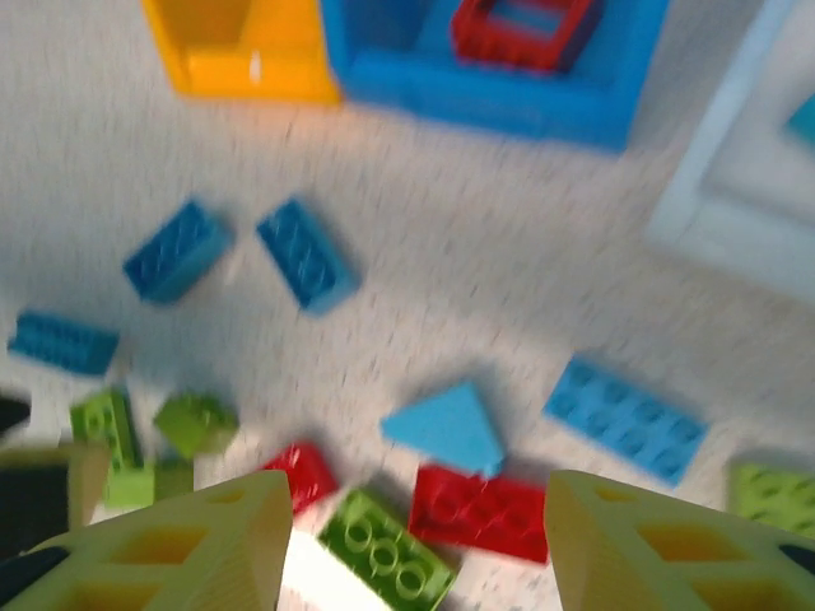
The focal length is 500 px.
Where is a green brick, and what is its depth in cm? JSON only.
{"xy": [389, 547], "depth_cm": 23.3}
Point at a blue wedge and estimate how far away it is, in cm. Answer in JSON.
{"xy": [446, 428], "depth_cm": 22.7}
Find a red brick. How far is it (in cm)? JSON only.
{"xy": [484, 509], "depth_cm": 22.6}
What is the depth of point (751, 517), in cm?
20.1
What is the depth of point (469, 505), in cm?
22.8
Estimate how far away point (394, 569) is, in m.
0.23
